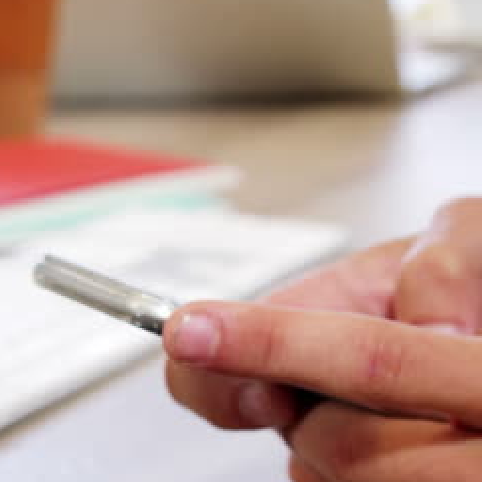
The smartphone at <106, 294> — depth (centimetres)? 42.9 cm.
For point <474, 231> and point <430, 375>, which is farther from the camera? The more distant is point <474, 231>.
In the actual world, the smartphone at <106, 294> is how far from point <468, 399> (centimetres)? Best guess: 7.4 cm.
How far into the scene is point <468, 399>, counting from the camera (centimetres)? Roughly 41.8 cm.
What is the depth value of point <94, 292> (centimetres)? It's about 43.2 cm away.
